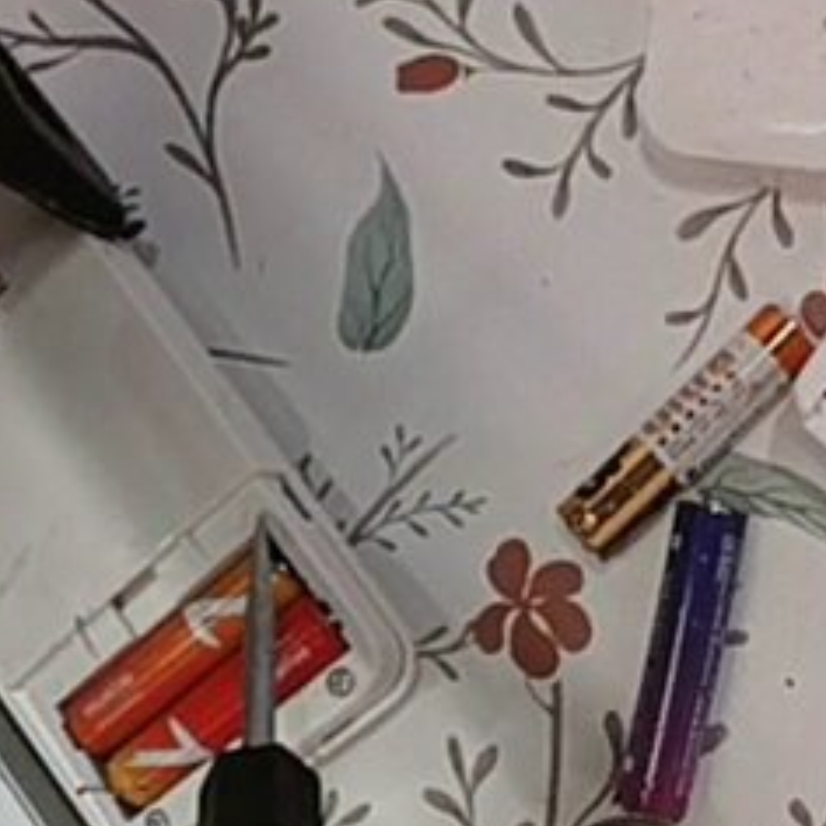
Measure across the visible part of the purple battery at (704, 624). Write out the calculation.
Actual size ≈ 4.2 cm
Edge pixels: (665, 821), (727, 512)
Size in pixels = √((727 − 665)² + (821 − 512)²) = 315 px
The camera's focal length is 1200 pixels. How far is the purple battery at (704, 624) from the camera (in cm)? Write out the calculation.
Depth = focal length × actual size / size in pixels = 1200 × 4.2 / 315 = 16.0 cm
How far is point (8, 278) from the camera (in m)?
0.185
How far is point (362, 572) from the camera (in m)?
0.171
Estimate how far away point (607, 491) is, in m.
0.158
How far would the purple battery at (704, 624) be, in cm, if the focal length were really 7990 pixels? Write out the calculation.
Depth = focal length × actual size / size in pixels = 7990 × 4.2 / 315 = 106.5 cm
